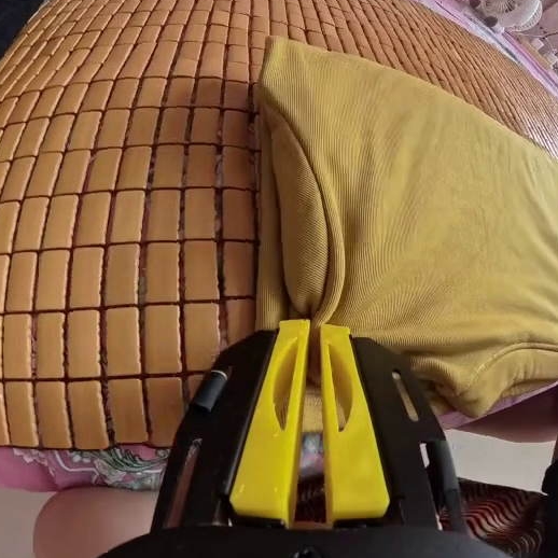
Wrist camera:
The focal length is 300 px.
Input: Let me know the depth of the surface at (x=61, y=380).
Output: 14.9 centimetres.
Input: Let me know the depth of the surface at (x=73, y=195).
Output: 18.4 centimetres.
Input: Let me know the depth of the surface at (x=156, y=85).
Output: 22.8 centimetres.
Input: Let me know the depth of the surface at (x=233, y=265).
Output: 19.0 centimetres.
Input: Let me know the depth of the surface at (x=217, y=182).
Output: 20.9 centimetres.
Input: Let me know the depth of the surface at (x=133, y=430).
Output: 14.7 centimetres.
